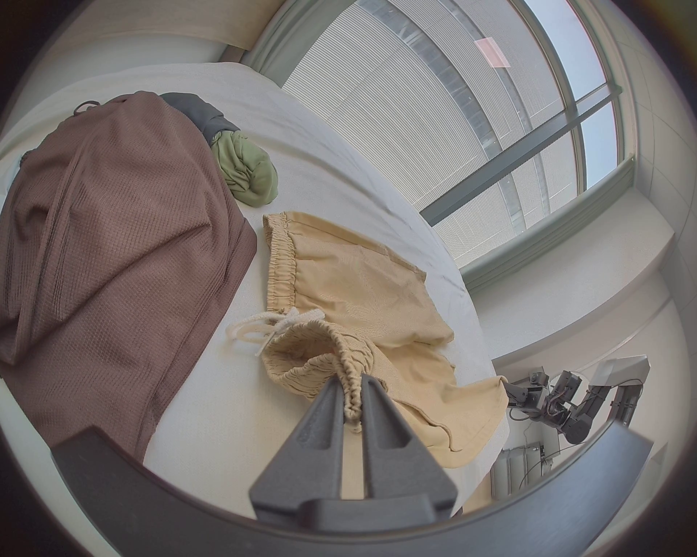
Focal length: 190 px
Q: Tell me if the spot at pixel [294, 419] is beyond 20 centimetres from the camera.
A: No.
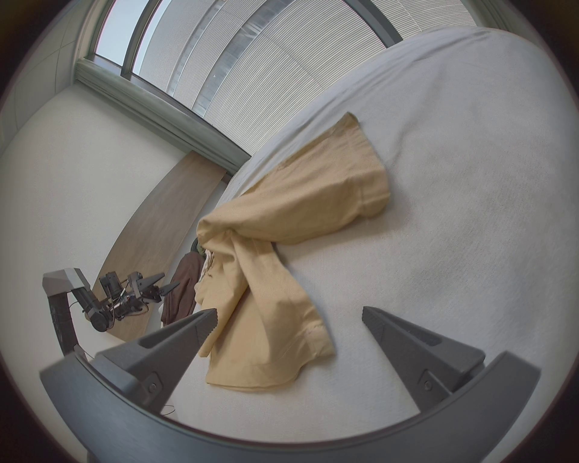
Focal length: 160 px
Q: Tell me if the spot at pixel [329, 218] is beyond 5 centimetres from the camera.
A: Yes.
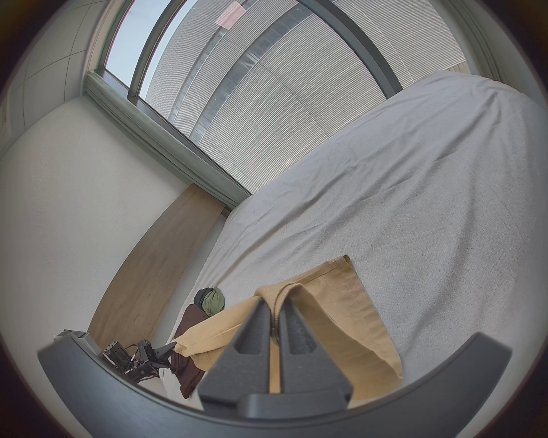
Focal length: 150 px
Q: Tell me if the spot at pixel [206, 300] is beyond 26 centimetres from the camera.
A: Yes.
